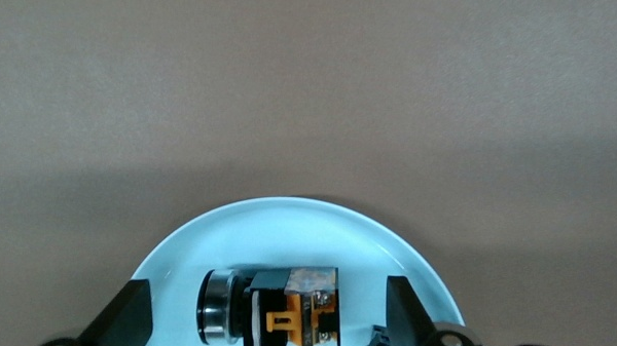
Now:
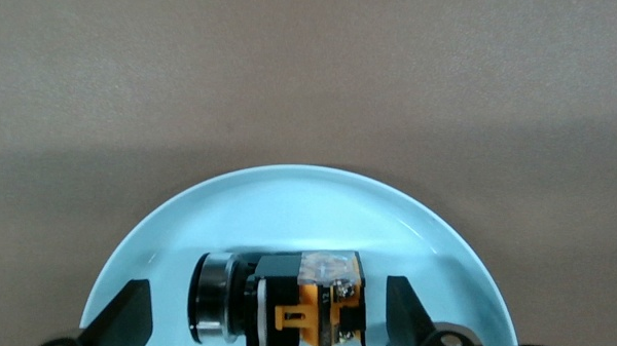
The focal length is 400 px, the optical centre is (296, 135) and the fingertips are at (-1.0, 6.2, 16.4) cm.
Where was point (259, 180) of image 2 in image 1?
[255, 209]
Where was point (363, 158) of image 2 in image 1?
[341, 189]
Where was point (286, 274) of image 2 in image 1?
[275, 286]
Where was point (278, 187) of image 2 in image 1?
[271, 214]
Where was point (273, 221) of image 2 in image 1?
[268, 243]
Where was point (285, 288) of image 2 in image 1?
[274, 298]
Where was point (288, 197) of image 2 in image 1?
[280, 223]
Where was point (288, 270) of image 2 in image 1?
[277, 283]
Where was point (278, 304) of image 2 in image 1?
[268, 311]
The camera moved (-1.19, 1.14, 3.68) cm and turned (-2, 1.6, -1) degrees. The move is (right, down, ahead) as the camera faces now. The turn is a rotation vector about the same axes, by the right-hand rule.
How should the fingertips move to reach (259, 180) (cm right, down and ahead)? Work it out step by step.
In image 1: (255, 209)
Lens distortion: small
Corrected for the turn = (255, 209) rotated by (2, -1.6, 1) degrees = (243, 194)
Disparity in x = 243 − 259 = -16 px
Pixels from centre = 243 − 296 = -53 px
Depth = (focal length × move right − pixels from centre × move ahead) / disparity = (400 × (-1.19) − (-53) × 3.68) / (-16) = (-476 − (-195.04)) / (-16) = -280.96 / (-16) = 17.6 cm
Right of the camera = (x − centre x) × depth / focal length = (259 − 296) × 17.6 / 400 = -1.6 cm
Down from the camera = (y − centre y) × depth / focal length = (180 − 135) × 17.6 / 400 = 2.0 cm
Offset = (right, down, depth) − fingertips = (-1.6, 2.0, 17.6) − (-1.0, 6.2, 16.4) = (-0.6, -4.2, 1.2) cm
Would the fingertips close on that exact spot? no
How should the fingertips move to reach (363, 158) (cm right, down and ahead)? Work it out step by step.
In image 1: (341, 189)
Lens distortion: small
Corrected for the turn = (341, 189) rotated by (2, -1.6, 1) degrees = (329, 175)
Disparity in x = 329 − 363 = -34 px
Pixels from centre = 329 − 296 = 33 px
Depth = (focal length × move right − pixels from centre × move ahead) / disparity = (400 × (-1.19) − 33 × 3.68) / (-34) = (-476 − 121.44) / (-34) = -597.44 / (-34) = 17.6 cm
Right of the camera = (x − centre x) × depth / focal length = (363 − 296) × 17.6 / 400 = 2.9 cm
Down from the camera = (y − centre y) × depth / focal length = (158 − 135) × 17.6 / 400 = 1.0 cm
Offset = (right, down, depth) − fingertips = (2.9, 1.0, 17.6) − (-1.0, 6.2, 16.4) = (3.9, -5.2, 1.2) cm
Would the fingertips close on that exact spot? no
